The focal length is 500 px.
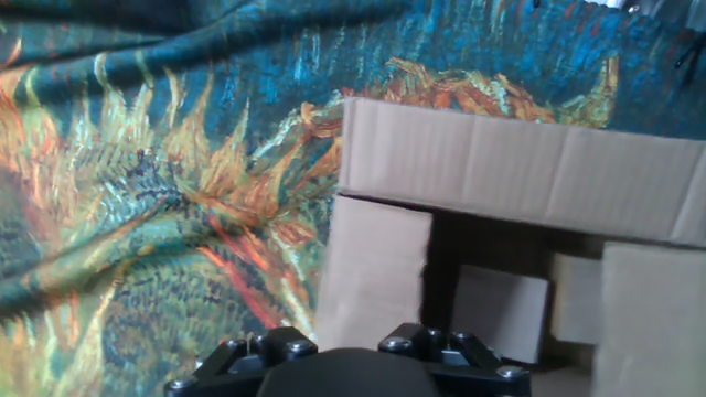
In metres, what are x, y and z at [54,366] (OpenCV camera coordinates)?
(-0.281, 0.160, 0.464)

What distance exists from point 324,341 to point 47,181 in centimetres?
34.1

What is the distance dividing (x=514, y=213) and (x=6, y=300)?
44.5 centimetres

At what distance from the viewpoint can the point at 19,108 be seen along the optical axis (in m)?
0.466

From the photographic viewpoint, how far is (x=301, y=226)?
433 mm

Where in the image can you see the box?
(517, 266)

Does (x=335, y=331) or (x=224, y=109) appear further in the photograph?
(x=224, y=109)

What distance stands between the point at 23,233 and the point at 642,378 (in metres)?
0.511

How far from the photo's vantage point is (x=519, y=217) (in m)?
0.269

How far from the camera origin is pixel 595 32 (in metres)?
0.397

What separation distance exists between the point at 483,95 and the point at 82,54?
360mm

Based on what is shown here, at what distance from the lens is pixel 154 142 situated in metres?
0.452

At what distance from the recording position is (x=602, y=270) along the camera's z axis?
270 mm

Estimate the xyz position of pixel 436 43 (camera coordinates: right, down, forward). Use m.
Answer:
(0.066, -0.126, 0.417)

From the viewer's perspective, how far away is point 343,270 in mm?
283

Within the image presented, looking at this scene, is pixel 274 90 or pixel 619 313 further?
pixel 274 90

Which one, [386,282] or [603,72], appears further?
[603,72]

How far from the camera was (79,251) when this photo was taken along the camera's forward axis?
1.446ft
